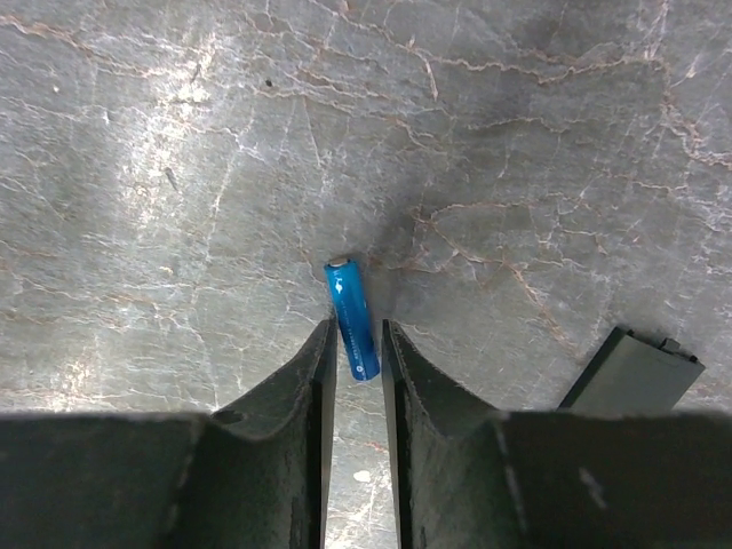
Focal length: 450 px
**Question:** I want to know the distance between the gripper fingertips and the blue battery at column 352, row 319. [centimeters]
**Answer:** 0.4

